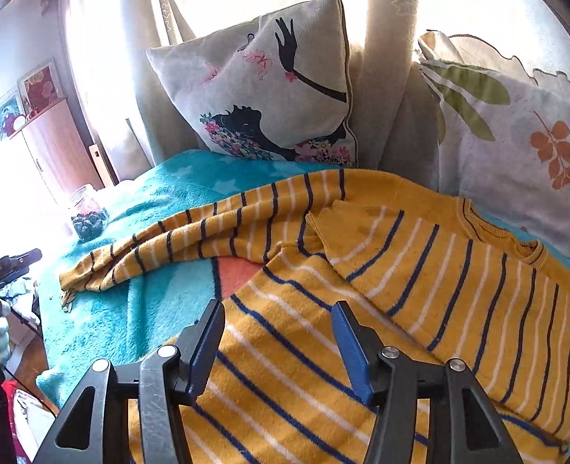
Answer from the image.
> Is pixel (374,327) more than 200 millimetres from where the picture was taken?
no
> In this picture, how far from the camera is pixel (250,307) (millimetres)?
Estimated at 191 millimetres.
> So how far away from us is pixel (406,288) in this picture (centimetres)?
17.2 centimetres.
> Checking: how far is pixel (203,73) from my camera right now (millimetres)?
About 293 millimetres from the camera.
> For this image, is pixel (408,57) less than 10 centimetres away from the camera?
no
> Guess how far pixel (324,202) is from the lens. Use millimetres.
Its depth is about 279 millimetres.
